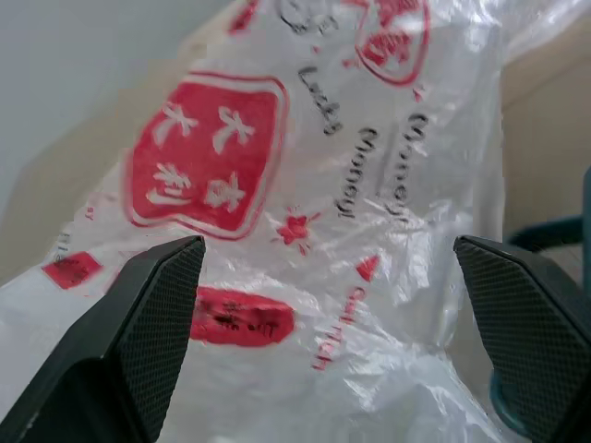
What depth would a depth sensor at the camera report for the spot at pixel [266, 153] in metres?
0.193 m

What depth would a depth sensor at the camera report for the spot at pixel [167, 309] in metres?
0.077 m

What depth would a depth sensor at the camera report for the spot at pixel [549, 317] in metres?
0.067 m

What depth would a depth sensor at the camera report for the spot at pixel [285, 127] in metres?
0.190 m

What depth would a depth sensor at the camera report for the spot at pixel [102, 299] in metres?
0.070 m

